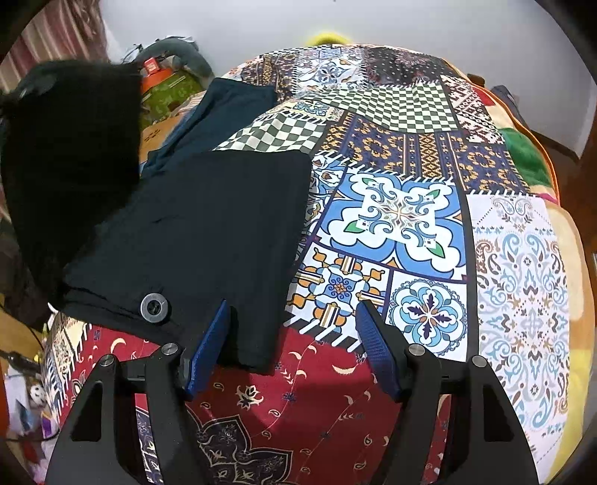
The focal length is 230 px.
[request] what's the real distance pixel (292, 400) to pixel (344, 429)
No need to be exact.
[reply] 32 mm
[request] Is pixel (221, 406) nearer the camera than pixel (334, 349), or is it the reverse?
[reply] Pixel (221, 406)
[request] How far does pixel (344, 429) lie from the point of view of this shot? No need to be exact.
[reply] 88 mm
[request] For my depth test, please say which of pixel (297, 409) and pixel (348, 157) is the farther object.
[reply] Pixel (348, 157)
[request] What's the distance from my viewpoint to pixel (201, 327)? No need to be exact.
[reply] 88 mm
